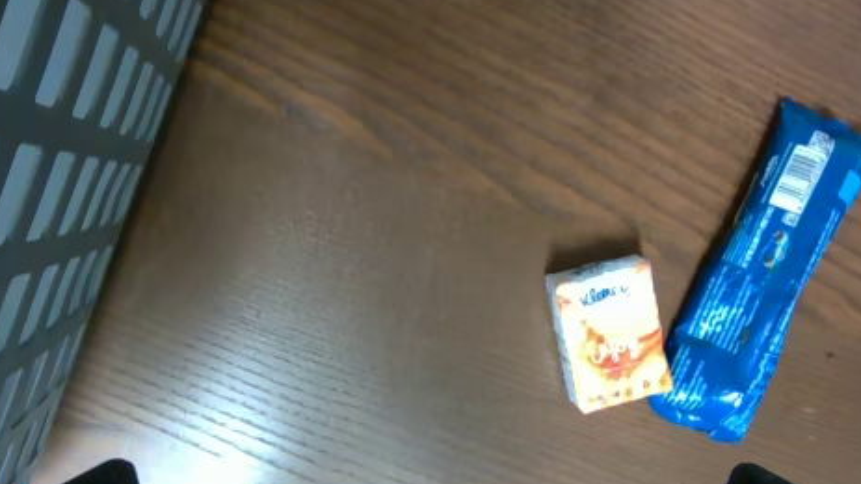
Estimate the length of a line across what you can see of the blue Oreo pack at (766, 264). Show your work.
Physical span ≈ 18.5 cm
Opposite edges: (688, 427), (835, 122)
Apparent span = √((835 - 688)² + (427 - 122)²) = 339 px
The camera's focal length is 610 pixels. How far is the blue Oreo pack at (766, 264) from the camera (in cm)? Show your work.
Depth = focal length · physical span / apparent span = 610 · 18.5 / 339 = 33.3 cm
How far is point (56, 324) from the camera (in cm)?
24.7
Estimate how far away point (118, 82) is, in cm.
21.1
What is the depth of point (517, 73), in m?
0.322
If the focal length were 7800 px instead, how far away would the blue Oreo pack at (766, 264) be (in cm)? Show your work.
Depth = focal length · physical span / apparent span = 7800 · 18.5 / 339 = 425.7 cm
